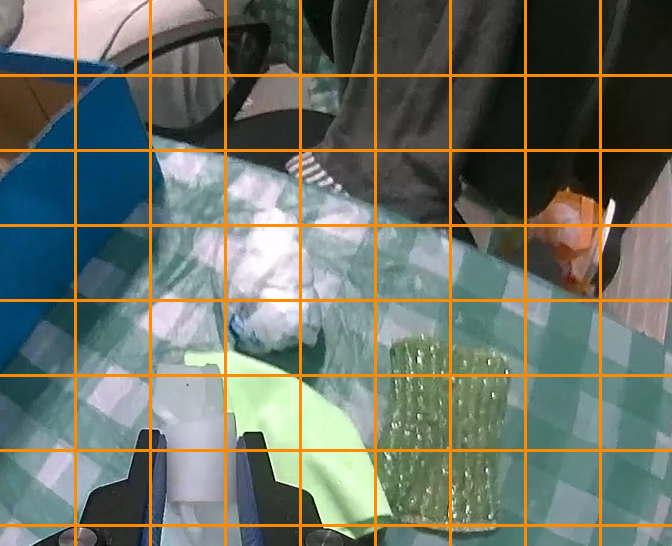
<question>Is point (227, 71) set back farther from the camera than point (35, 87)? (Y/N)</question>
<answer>Y</answer>
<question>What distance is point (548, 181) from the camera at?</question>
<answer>Its depth is about 46.0 cm.</answer>
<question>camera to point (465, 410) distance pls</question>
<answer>The camera is 26.5 cm from point (465, 410).</answer>
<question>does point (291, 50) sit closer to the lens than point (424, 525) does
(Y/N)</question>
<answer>N</answer>
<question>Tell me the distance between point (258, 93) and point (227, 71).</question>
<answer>My estimate is 18.9 cm.</answer>
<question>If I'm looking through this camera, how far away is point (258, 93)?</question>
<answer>Roughly 155.5 cm from the viewpoint.</answer>
